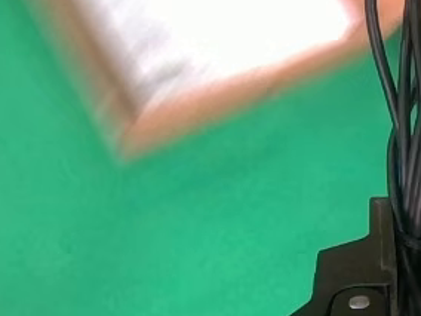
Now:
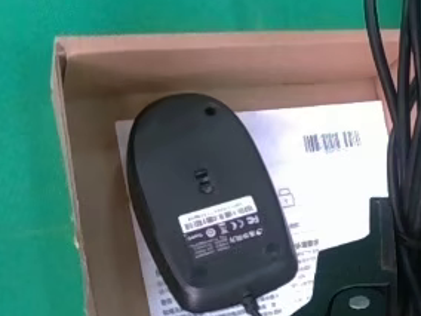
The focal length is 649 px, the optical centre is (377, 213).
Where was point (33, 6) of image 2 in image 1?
out of view
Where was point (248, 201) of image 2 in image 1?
out of view
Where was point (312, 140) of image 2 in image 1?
out of view
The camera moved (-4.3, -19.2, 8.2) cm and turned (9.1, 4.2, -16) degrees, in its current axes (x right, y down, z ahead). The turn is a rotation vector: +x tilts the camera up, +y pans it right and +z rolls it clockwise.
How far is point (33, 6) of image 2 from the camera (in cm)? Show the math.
Match in image 1: out of view, so can't triangulate
Estimated depth ~ 29.7 cm
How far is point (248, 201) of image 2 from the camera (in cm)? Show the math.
Match in image 1: out of view, so can't triangulate
Estimated depth ~ 29.7 cm
